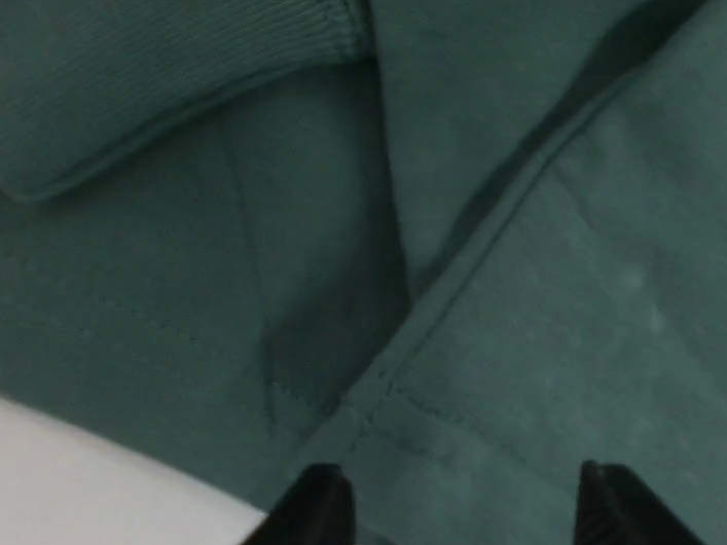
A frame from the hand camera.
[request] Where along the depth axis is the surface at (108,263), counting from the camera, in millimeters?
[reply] approximately 138 millimeters
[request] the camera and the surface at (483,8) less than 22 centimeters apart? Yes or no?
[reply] yes
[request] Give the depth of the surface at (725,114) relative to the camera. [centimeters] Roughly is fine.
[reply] approximately 14 centimeters
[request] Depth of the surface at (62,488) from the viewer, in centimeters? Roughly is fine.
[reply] approximately 15 centimeters
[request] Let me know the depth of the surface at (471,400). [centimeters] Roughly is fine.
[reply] approximately 15 centimeters
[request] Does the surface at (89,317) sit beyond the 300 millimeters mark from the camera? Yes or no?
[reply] no
